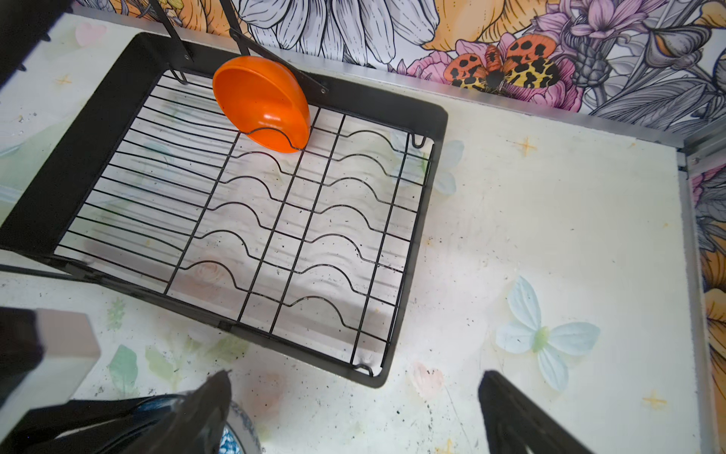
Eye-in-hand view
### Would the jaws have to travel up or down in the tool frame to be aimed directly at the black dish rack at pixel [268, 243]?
Down

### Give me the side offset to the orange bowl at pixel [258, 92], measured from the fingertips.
0.109 meters left

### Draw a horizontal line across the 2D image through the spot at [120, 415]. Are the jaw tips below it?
Nope

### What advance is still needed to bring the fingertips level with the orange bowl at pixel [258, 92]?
About 0.275 meters

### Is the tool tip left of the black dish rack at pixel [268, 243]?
Nope

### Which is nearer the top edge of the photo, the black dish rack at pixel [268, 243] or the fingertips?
The black dish rack at pixel [268, 243]

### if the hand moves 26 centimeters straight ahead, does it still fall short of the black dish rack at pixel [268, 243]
Nope

